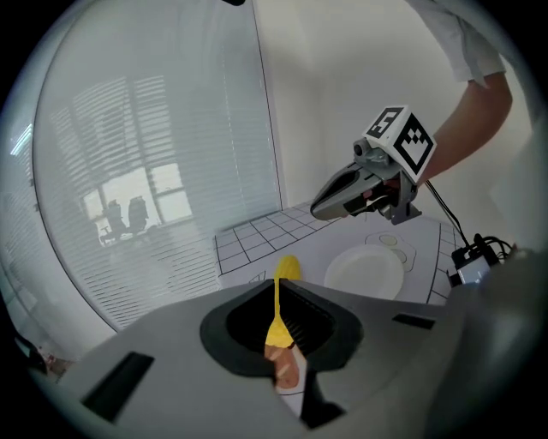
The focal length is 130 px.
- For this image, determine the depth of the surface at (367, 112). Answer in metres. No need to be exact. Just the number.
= 0.36
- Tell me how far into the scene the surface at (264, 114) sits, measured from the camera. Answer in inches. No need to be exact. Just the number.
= 16
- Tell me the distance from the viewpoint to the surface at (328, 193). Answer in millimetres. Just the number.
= 197
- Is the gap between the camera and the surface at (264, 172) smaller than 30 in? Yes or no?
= yes
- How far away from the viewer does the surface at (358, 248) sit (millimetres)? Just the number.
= 251
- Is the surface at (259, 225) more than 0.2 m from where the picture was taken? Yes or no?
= yes
